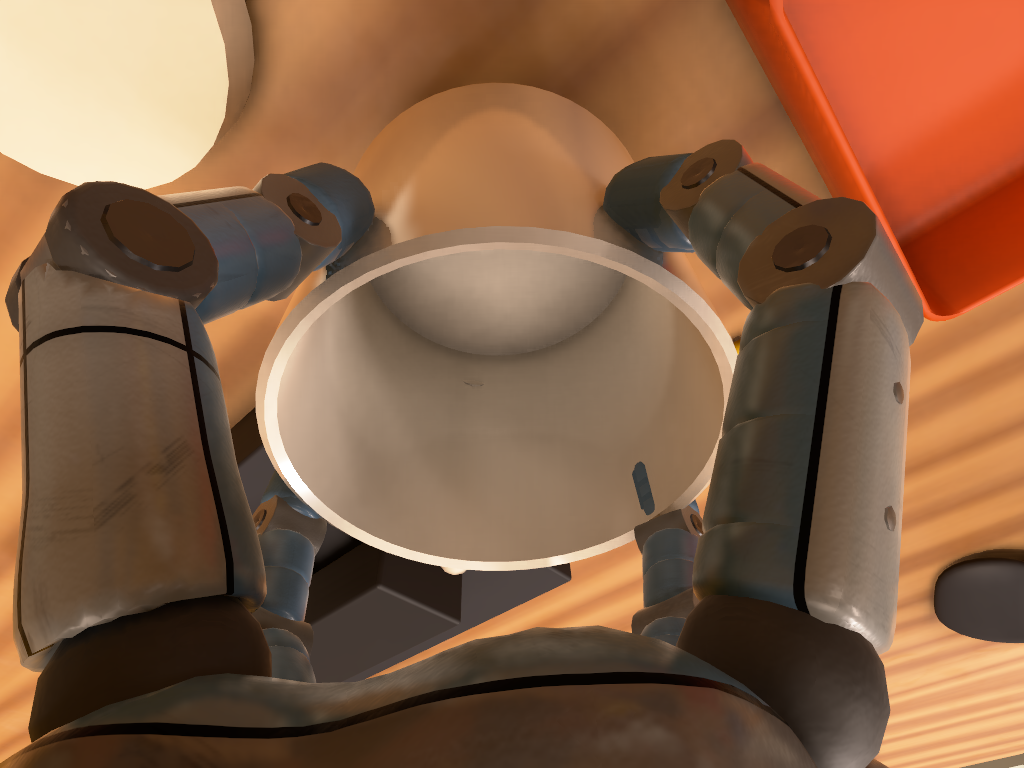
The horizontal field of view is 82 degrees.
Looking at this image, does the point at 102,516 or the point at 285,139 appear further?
the point at 285,139

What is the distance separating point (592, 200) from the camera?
106 mm

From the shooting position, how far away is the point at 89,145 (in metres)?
0.17

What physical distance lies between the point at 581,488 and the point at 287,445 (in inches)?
3.16

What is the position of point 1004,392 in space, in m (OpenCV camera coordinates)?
(0.254, 0.004, 0.304)

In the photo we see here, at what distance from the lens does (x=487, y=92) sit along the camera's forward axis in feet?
0.49

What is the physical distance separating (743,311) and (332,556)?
23.4cm

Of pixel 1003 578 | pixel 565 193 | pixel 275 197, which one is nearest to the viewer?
pixel 275 197

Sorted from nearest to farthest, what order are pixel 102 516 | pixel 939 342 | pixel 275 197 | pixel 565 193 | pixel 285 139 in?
pixel 102 516 < pixel 275 197 < pixel 565 193 < pixel 285 139 < pixel 939 342

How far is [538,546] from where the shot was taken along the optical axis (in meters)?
0.16

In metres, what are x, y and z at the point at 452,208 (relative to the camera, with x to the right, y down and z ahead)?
(-0.010, -0.029, 0.098)

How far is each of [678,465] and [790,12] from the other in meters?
0.15

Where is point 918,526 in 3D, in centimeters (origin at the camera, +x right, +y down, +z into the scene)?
(26.5, 9.3, 38.4)

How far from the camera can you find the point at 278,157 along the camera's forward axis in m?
0.21

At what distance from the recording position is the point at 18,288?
59mm

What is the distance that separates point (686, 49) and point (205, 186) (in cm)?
17.6

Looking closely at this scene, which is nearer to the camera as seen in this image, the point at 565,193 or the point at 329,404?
the point at 565,193

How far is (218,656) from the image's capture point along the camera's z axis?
0.04 meters

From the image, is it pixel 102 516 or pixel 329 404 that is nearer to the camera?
pixel 102 516

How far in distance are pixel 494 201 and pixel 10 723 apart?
73.8 centimetres

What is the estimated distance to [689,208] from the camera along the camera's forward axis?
84 millimetres

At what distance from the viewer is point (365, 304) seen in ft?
0.61

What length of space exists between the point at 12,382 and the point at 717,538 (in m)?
0.34
